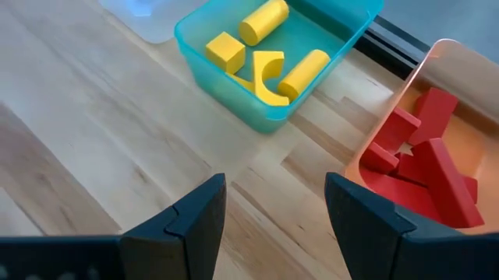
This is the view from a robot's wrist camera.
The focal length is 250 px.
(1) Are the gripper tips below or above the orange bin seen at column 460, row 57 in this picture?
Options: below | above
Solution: below
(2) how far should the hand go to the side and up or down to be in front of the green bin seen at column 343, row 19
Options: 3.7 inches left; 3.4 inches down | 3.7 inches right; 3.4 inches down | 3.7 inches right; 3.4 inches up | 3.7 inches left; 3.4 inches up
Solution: 3.7 inches right; 3.4 inches up
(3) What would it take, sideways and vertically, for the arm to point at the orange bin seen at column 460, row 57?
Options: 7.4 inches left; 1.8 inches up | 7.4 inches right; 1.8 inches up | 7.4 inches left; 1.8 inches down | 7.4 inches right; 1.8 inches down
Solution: 7.4 inches right; 1.8 inches up
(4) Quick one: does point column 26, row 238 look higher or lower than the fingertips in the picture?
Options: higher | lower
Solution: lower
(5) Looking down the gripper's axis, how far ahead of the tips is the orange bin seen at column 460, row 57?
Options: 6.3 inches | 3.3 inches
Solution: 6.3 inches
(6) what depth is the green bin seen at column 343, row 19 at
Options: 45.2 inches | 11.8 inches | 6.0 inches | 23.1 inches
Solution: 11.8 inches
